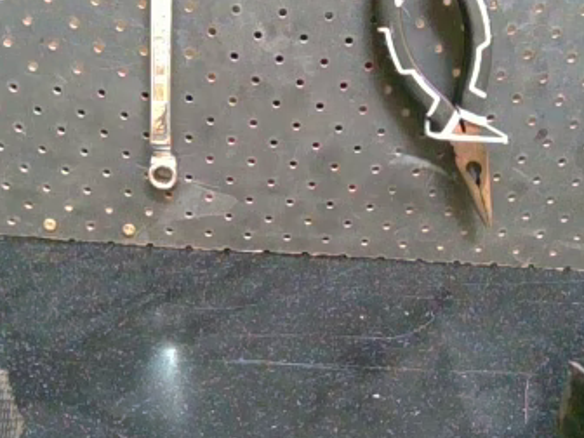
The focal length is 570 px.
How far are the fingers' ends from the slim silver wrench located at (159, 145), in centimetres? Estimated at 26.6 cm.
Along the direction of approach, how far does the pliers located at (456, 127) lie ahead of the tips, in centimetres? 24.3 cm or so.
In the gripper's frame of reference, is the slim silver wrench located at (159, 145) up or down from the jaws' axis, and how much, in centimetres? Go 5.4 cm down.
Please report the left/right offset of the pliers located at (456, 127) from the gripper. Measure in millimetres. 90 mm to the right or so.
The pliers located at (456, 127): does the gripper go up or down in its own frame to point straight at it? You'd move down.
